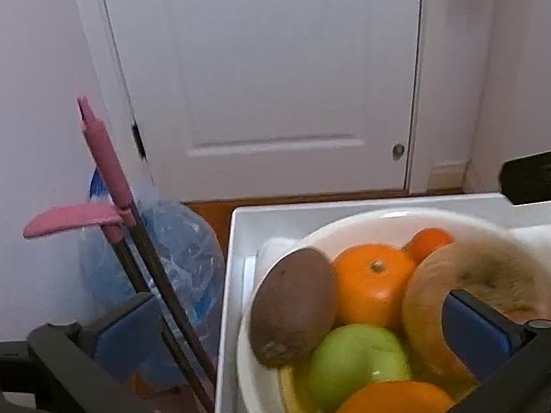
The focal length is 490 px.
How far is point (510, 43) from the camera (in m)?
1.056
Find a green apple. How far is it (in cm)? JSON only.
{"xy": [354, 362], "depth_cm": 21.8}
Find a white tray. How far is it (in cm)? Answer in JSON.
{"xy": [237, 257], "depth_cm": 30.2}
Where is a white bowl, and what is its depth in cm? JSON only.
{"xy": [247, 375], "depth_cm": 23.4}
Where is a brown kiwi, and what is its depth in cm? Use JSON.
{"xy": [292, 303], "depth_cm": 23.6}
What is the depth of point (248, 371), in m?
0.235
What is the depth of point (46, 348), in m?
0.083
